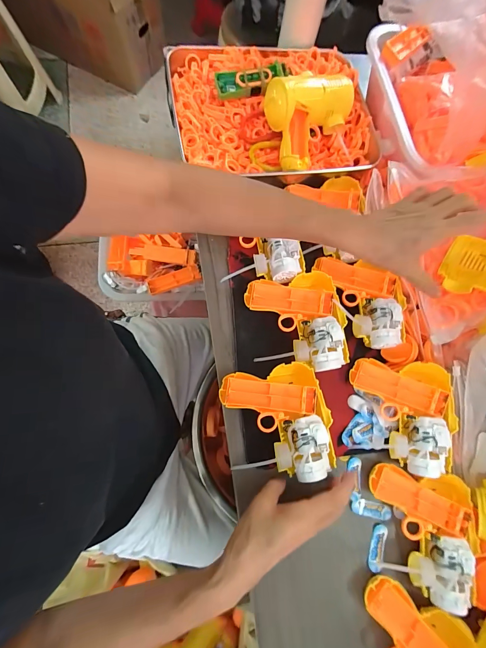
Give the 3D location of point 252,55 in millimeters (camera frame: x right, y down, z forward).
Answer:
(16, -416, 469)

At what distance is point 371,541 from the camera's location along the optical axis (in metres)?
0.333

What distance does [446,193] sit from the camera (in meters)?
0.319

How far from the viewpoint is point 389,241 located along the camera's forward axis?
0.986 ft

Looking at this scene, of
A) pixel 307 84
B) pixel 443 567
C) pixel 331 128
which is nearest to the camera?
pixel 443 567

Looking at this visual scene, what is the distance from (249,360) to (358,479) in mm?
207

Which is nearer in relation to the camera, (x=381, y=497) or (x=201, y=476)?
(x=381, y=497)

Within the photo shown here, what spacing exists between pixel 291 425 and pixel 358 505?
0.455ft

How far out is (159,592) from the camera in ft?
0.868

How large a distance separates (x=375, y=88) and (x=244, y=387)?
1.746 ft

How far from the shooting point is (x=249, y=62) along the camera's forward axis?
0.466 meters

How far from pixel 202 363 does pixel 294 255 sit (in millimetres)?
265

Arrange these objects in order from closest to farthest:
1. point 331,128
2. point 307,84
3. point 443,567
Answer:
point 443,567 < point 307,84 < point 331,128

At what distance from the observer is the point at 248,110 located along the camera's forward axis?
0.451 meters

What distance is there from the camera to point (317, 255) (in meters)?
0.431

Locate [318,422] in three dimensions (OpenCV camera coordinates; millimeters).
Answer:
(91, 119, 333)

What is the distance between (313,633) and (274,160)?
61.4 cm

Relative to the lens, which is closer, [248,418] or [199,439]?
[248,418]

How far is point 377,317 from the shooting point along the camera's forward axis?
387 millimetres

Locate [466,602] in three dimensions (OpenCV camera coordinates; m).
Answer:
(0.248, 0.310, 0.289)

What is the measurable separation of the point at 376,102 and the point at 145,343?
21.54 inches

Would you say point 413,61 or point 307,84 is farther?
point 413,61

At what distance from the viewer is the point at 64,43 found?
128.4 centimetres
